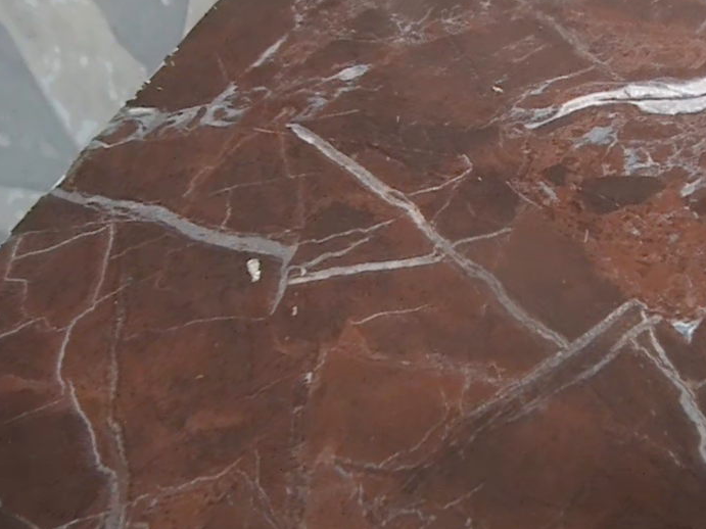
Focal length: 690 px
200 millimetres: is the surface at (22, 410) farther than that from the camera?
Yep
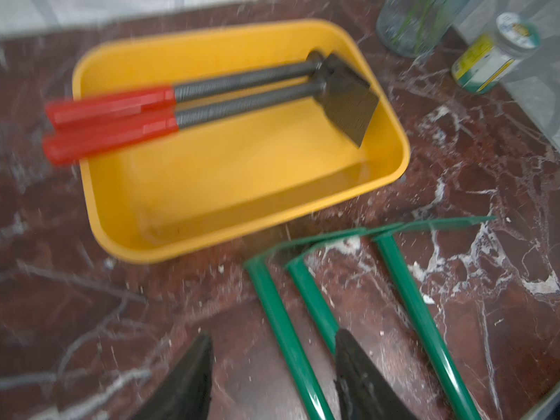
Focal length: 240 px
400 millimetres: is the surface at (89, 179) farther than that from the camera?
Nope
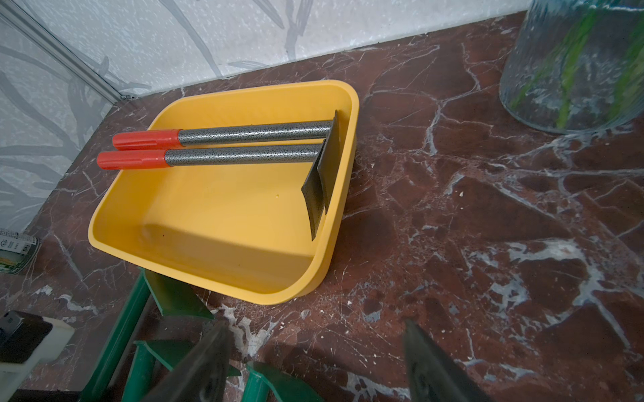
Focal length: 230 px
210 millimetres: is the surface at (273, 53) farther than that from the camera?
Yep
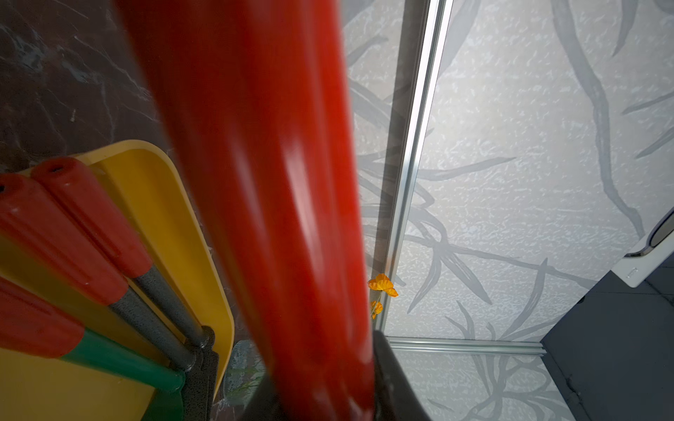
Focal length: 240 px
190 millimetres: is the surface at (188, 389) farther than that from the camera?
Yep
